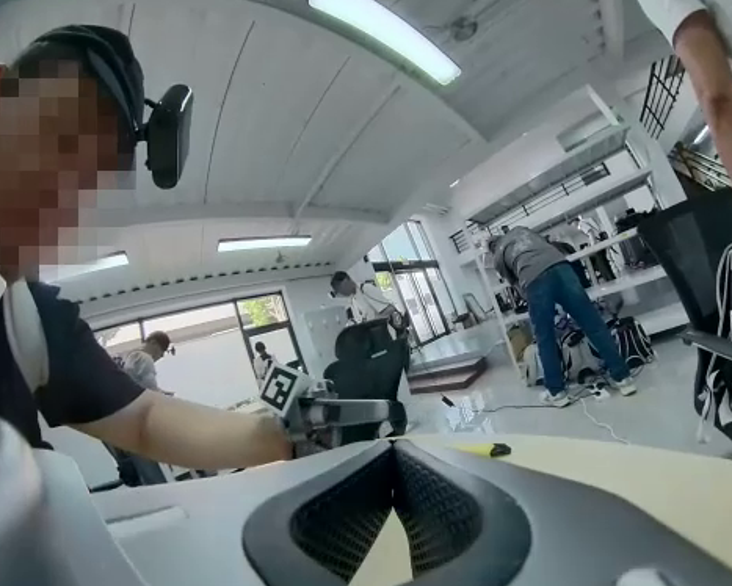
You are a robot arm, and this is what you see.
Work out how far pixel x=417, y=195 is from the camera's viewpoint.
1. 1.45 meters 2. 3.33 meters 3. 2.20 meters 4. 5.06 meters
2
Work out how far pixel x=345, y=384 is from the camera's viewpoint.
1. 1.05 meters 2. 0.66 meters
1
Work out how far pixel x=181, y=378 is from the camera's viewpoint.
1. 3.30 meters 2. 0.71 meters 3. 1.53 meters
1
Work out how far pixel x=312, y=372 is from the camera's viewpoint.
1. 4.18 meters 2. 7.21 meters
1
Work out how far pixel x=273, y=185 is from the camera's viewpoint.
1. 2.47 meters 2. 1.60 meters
1
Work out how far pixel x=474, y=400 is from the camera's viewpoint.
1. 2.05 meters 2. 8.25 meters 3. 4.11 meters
1
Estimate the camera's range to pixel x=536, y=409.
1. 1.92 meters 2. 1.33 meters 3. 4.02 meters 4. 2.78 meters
2
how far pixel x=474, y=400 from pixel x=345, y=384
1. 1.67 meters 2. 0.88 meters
1
